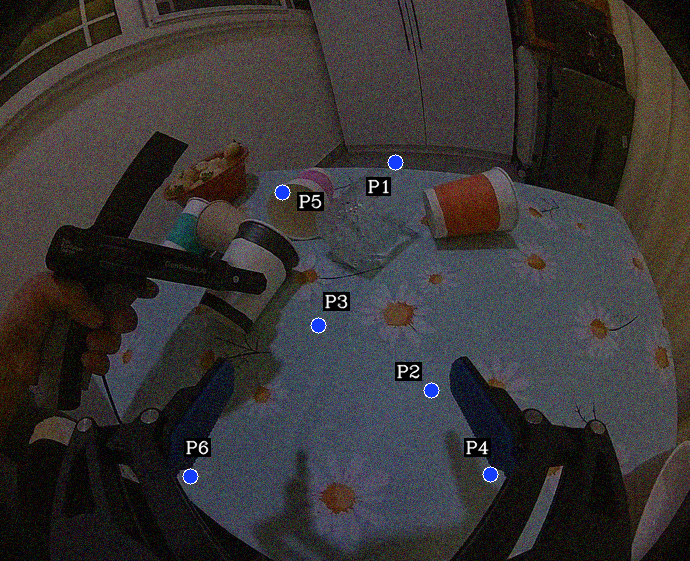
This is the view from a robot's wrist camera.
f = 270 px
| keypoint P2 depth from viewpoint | 17.7 cm |
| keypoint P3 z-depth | 23.8 cm |
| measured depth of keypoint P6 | 15.1 cm |
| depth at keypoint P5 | 28.8 cm |
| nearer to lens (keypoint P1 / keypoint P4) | keypoint P4 |
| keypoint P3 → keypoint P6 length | 18.5 cm |
